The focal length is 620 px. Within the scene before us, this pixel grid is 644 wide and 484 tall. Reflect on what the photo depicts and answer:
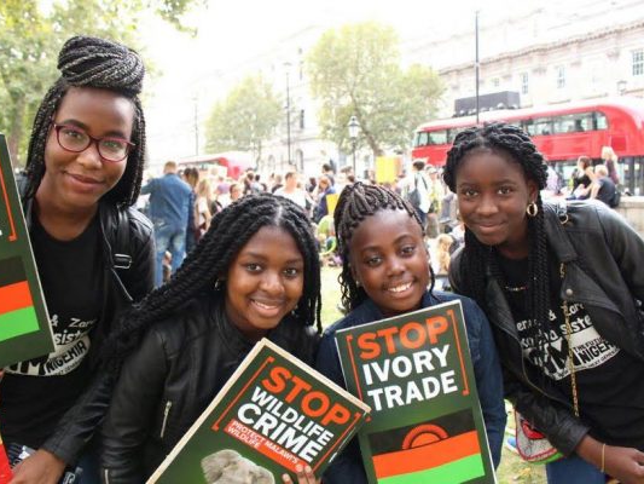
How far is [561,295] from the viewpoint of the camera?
87.7 inches

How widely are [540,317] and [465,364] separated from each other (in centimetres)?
44

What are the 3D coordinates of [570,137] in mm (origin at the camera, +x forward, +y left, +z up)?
(21286, -8484, 3563)

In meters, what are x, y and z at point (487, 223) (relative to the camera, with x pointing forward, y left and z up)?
(2.17, -0.58, 0.07)

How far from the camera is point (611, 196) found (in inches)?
464

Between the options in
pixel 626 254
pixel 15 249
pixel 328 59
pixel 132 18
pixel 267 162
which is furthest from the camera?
pixel 267 162

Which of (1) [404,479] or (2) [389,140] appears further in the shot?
(2) [389,140]

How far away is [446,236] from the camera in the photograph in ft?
25.1

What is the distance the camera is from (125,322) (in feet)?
6.65

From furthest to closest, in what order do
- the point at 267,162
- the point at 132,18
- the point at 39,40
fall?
the point at 267,162 > the point at 39,40 > the point at 132,18

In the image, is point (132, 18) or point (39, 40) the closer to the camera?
point (132, 18)

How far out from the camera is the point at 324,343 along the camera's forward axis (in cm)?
212

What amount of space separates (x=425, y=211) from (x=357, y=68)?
32.7 metres

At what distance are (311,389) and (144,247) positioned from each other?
84 cm

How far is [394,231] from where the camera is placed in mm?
2118

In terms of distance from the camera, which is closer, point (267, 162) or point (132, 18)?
point (132, 18)

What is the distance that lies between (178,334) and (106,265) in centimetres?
37

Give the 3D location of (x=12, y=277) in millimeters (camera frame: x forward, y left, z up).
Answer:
(1857, 936, -108)

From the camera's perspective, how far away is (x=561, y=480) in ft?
8.18

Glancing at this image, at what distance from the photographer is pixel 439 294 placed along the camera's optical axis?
7.33 feet

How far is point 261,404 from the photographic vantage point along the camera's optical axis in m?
1.81

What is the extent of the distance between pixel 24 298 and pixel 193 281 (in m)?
0.52

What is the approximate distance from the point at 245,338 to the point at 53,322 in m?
0.64
